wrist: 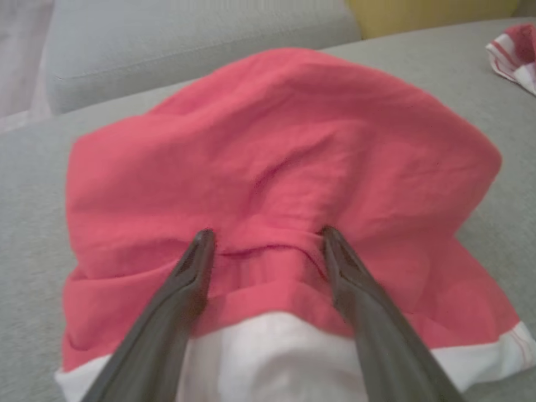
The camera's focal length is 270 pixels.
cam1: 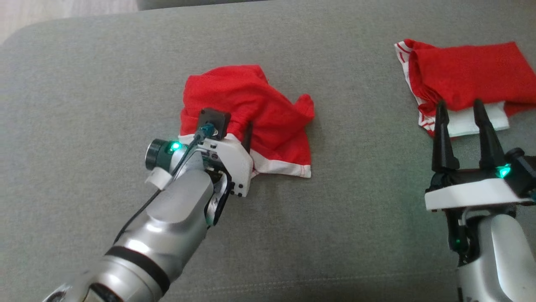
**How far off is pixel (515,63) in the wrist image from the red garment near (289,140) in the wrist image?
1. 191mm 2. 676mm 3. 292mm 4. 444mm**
3. 292mm

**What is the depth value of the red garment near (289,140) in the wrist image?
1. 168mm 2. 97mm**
2. 97mm

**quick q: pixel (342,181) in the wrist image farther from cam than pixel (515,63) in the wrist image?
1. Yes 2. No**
2. No

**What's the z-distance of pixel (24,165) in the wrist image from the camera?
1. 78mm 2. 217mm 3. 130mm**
2. 217mm

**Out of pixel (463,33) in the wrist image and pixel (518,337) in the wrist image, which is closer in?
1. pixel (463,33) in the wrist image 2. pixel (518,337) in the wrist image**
2. pixel (518,337) in the wrist image

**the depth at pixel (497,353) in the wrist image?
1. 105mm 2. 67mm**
1. 105mm

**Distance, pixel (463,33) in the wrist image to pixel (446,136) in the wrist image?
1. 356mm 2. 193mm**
1. 356mm

